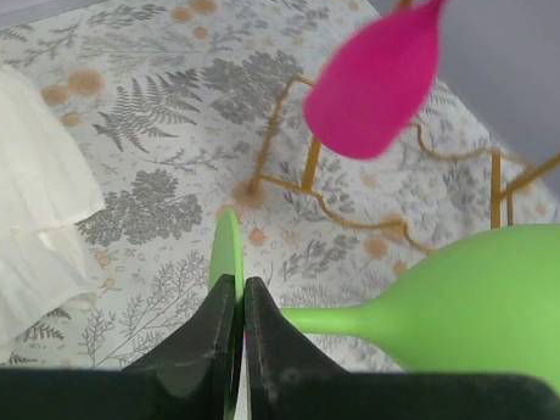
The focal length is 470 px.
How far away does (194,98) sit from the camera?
59.0cm

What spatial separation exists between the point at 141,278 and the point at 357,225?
256 millimetres

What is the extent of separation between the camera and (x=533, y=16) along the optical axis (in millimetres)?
668

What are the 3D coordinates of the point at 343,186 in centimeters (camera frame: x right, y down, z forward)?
(7.8, -2.8, 59.3)

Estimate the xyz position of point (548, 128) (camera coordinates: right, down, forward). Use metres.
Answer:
(0.390, -0.118, 0.719)

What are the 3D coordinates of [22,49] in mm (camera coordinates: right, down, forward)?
(-310, -194, 551)

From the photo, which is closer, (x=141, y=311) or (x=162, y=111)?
(x=141, y=311)

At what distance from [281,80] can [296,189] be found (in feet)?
0.65

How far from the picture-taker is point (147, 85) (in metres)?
0.58

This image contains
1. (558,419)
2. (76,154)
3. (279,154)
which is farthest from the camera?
(279,154)

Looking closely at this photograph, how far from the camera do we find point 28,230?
417mm

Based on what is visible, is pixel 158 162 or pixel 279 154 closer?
pixel 158 162

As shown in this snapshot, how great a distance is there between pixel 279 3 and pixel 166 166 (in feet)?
1.11

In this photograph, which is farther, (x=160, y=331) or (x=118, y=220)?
(x=118, y=220)

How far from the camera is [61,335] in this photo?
1.386 ft

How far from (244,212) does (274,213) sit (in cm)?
3.6

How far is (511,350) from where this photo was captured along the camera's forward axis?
0.15 meters

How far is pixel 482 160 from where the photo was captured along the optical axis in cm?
68.3

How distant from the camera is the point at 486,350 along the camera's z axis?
0.15 metres

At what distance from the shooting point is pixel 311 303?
51.0 centimetres

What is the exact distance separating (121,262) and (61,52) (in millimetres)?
283

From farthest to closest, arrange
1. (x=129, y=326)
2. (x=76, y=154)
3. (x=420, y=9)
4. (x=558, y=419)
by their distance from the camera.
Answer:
(x=76, y=154)
(x=129, y=326)
(x=420, y=9)
(x=558, y=419)

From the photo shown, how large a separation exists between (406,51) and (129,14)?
44.0 cm
